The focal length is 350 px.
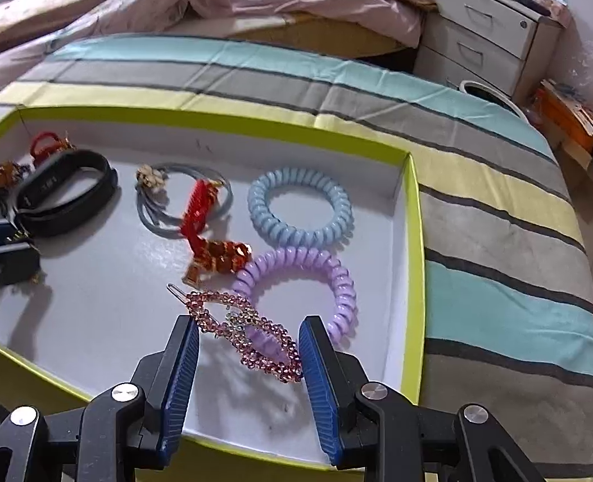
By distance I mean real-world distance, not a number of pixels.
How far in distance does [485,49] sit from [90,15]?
109.9 centimetres

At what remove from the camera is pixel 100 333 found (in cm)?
12.8

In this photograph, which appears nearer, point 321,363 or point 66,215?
point 321,363

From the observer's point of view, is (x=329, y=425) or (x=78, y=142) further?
(x=78, y=142)

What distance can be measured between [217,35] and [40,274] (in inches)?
28.75

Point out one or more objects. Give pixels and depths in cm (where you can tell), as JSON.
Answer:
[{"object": "purple coil tie", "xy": [305, 279]}, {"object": "blue coil tie", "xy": [299, 206]}, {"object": "pink rhinestone hair clip", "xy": [243, 332], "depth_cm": 13.2}]

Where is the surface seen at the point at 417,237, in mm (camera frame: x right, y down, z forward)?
(51, -2, 140)

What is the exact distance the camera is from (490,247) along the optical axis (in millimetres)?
181

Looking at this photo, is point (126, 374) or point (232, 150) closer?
point (126, 374)

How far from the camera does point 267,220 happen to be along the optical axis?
16.7 centimetres

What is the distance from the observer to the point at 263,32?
744mm

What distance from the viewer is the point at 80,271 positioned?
14.5 centimetres

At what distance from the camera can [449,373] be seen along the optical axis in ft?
0.443

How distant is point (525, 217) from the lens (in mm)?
201

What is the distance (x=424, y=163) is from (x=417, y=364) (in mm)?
155

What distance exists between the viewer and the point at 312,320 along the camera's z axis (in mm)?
113

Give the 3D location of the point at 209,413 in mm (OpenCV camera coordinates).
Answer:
(-31, 66, 117)

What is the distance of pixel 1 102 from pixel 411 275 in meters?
0.403
